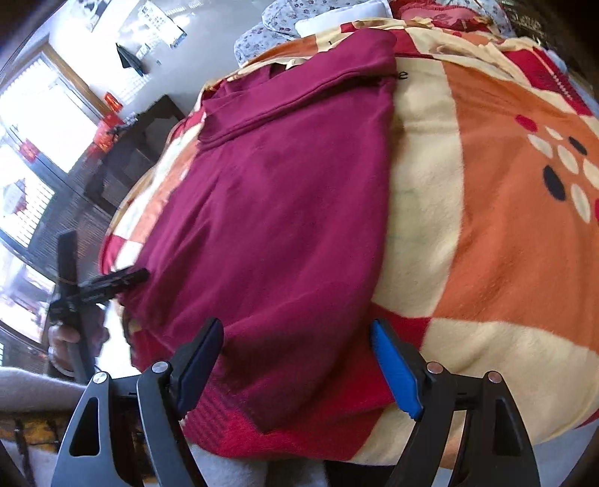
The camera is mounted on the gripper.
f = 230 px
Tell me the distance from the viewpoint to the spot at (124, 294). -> About 234 millimetres.
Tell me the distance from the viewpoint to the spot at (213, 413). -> About 129 millimetres.
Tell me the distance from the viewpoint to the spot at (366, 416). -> About 93 millimetres.
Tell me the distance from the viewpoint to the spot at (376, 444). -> About 83 millimetres.
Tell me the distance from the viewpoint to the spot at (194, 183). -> About 321 millimetres.
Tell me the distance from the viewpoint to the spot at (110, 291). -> About 208 millimetres.
